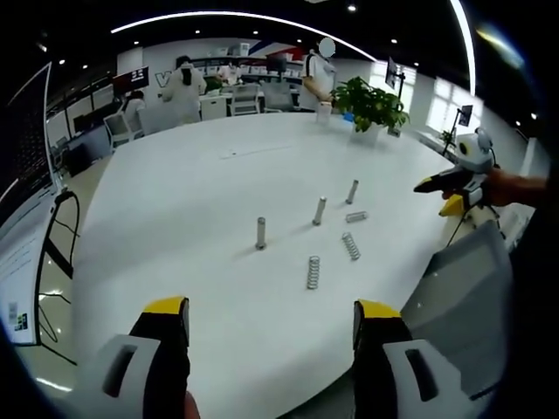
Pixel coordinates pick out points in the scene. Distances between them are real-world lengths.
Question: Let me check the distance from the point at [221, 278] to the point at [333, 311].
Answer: Approximately 16.1 cm

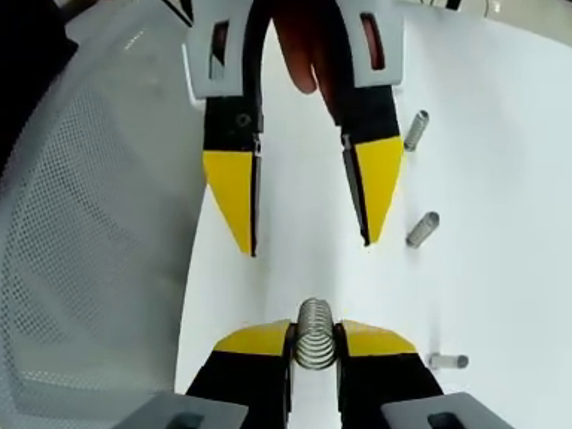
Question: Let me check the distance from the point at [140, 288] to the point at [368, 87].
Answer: Approximately 31.1 cm

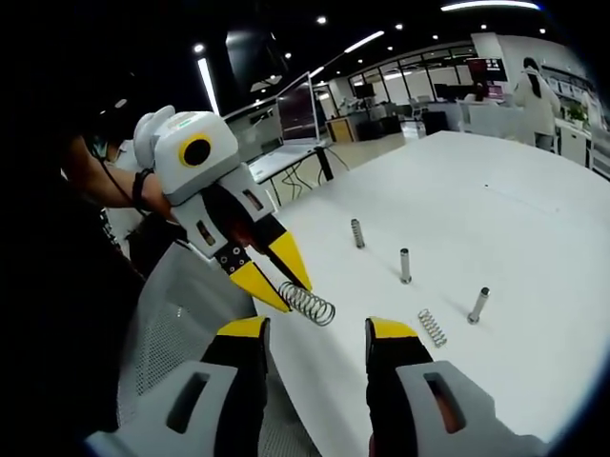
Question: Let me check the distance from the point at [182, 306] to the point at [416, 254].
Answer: Approximately 37.9 cm

